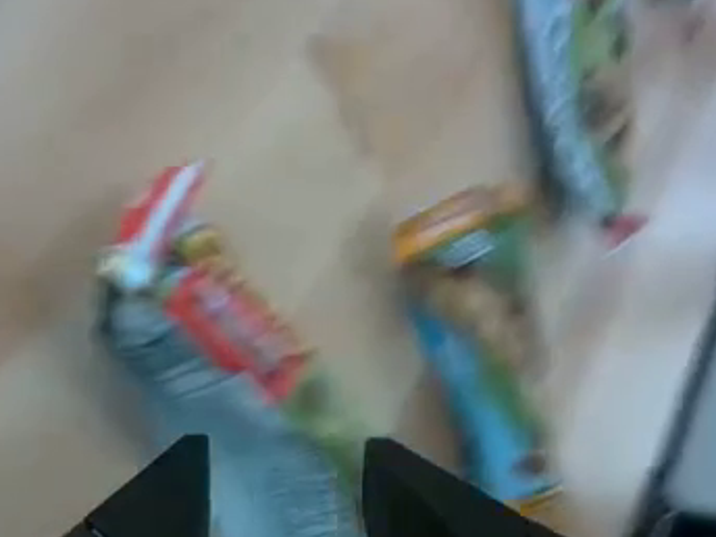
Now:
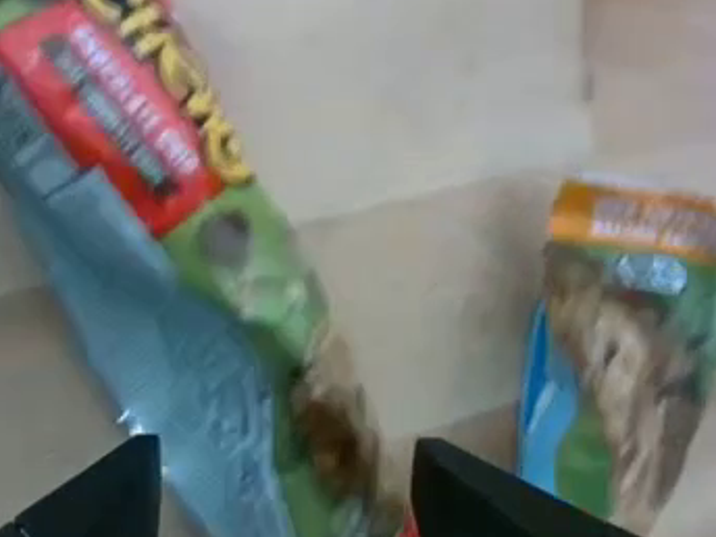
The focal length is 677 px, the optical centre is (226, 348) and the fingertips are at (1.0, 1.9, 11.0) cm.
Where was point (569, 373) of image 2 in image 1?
[461, 334]
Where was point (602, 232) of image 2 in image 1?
[425, 239]
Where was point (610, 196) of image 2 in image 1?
[422, 217]
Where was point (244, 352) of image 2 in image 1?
[321, 464]
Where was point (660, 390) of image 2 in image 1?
[510, 315]
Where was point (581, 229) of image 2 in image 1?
[414, 245]
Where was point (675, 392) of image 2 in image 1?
[516, 313]
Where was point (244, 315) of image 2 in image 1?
[322, 442]
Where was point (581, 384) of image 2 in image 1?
[475, 337]
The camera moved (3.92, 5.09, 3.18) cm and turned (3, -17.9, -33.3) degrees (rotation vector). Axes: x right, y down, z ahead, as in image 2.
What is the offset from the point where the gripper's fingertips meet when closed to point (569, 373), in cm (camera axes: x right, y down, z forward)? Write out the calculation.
In image 1: (461, 334)
Lens distortion: small
Without the rotation = (461, 334) rotated by (-3, 17.9, 33.3) degrees = (675, 591)
Shift in y = 591 − 373 = 218 px
Pixels from centre = 591 − 348 = 243 px
Depth = (focal length × move down − pixels from centre × move ahead) / shift = (677 × 5.09 − 243 × 3.18) / 218 = (3445.93 − 772.74) / 218 = 2673.19 / 218 = 12.3 cm
Right of the camera = (x − centre x) × depth / focal length = (569 − 226) × 12.3 / 677 = 6.2 cm
Down from the camera = (y − centre y) × depth / focal length = (373 − 348) × 12.3 / 677 = 0.5 cm
Offset = (right, down, depth) − fingertips = (6.2, 0.5, 12.3) − (1.0, 1.9, 11.0) = (5.2, -1.4, 1.3) cm
Is that point where the fingertips would close? no
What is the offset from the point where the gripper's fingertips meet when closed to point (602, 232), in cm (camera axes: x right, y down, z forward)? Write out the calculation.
In image 1: (425, 239)
Lens distortion: small
Without the rotation = (425, 239) rotated by (-3, 17.9, 33.3) degrees = (697, 473)
Shift in y = 473 − 232 = 241 px
Pixels from centre = 473 − 348 = 125 px
Depth = (focal length × move down − pixels from centre × move ahead) / shift = (677 × 5.09 − 125 × 3.18) / 241 = (3445.93 − 397.5) / 241 = 3048.43 / 241 = 12.6 cm
Right of the camera = (x − centre x) × depth / focal length = (602 − 226) × 12.6 / 677 = 7.0 cm
Down from the camera = (y − centre y) × depth / focal length = (232 − 348) × 12.6 / 677 = -2.2 cm
Offset = (right, down, depth) − fingertips = (7.0, -2.2, 12.6) − (1.0, 1.9, 11.0) = (6.0, -4.1, 1.6) cm
Is that point where the fingertips would close? no
